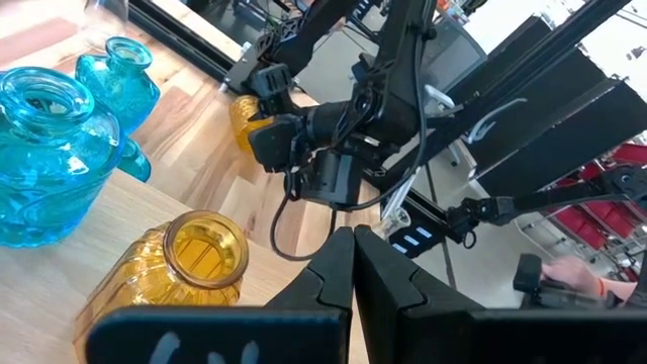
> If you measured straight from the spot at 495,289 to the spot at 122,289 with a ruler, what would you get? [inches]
126.0
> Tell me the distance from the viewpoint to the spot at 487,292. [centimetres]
266.9
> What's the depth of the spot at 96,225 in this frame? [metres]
0.219
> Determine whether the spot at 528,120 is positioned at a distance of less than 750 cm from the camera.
Yes
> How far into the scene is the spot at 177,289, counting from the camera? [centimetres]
12.4
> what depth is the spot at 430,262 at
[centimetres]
240.8
